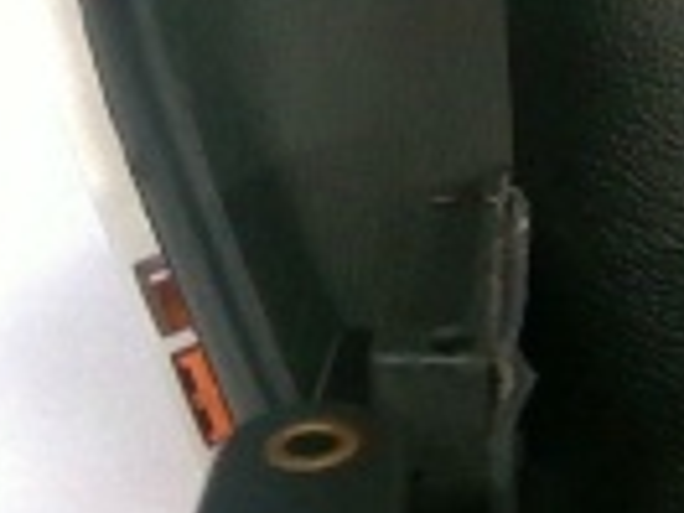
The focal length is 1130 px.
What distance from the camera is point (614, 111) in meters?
0.093

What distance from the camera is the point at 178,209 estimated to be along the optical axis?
0.422 feet

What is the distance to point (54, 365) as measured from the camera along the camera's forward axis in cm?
32.0

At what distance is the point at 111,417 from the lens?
0.317m

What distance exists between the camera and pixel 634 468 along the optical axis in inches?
3.73

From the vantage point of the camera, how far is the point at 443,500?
79 millimetres

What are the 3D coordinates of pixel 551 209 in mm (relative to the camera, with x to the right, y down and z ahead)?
(18, -4, 96)

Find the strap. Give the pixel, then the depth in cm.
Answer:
(645,101), 9.2 cm

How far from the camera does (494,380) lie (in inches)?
3.11

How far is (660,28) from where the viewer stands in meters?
0.091
